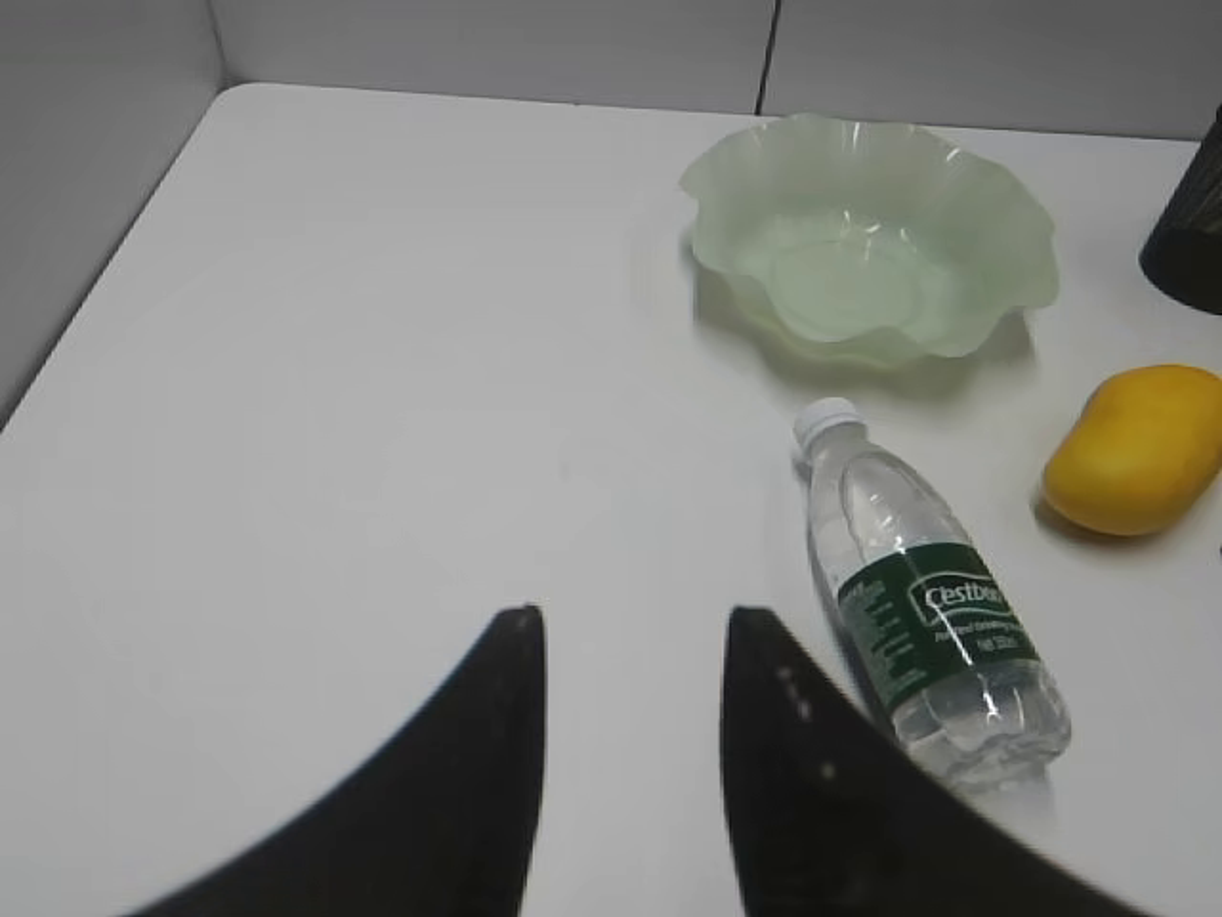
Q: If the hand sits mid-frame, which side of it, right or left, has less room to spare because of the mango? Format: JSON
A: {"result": "right"}
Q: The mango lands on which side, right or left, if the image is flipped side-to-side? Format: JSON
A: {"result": "left"}
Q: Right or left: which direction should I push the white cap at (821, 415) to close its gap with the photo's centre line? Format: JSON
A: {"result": "left"}
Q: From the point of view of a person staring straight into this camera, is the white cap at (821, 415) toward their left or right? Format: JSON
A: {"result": "left"}
